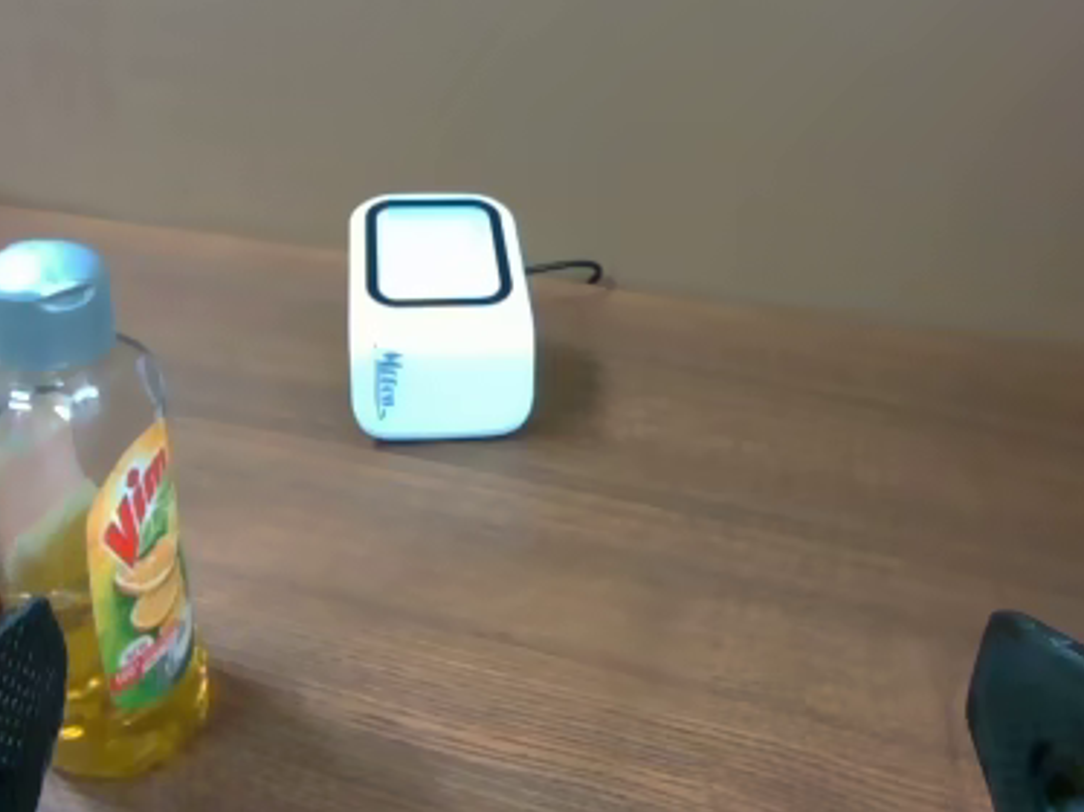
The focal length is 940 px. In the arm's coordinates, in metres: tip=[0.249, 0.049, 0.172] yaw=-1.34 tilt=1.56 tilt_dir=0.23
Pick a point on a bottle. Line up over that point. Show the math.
Bottle: pixel (68, 419)
Going straight down, the gripper lands: below the image
Gap right in the image ≈ -0.115 m
Gap up in the image ≈ 0.136 m
Image right, in the arm's axes = (cos(yaw), sin(yaw)) = (cos(-1.34), sin(-1.34)) = (0.229, -0.973)
Image up, in the arm's axes = (-sin(yaw), cos(yaw)) = (0.973, 0.229)
Move = gap right · image right + gap up · image up = -0.115 · (0.229, -0.973) + 0.136 · (0.973, 0.229) = (0.106, 0.143) m
Target = tip + move = (0.249, 0.049) + (0.106, 0.143) = (0.355, 0.192) m
Distance to move = √(0.106² + 0.143²) = 0.178 m
Lined up to begin with (within 0.02 m)? 0.178 ≥ 0.02, so no
